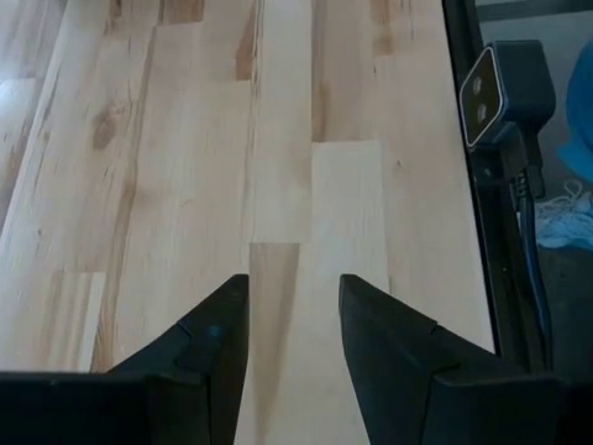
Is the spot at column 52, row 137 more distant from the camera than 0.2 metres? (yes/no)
yes
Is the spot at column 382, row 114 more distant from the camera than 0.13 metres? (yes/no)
yes
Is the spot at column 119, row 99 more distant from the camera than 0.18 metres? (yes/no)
yes
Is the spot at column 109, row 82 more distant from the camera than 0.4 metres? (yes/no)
no
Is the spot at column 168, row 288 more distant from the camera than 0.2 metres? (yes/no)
yes
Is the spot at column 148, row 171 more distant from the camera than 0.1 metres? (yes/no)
yes
